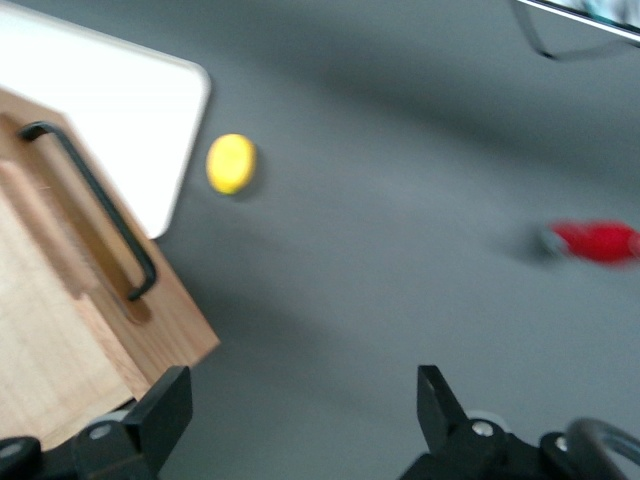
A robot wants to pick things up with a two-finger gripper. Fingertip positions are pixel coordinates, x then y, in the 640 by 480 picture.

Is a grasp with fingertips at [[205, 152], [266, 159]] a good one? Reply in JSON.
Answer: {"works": true}

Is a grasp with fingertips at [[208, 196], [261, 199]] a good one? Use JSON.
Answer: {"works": false, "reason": "slips"}

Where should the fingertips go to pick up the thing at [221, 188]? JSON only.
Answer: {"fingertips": [[208, 167], [261, 166]]}

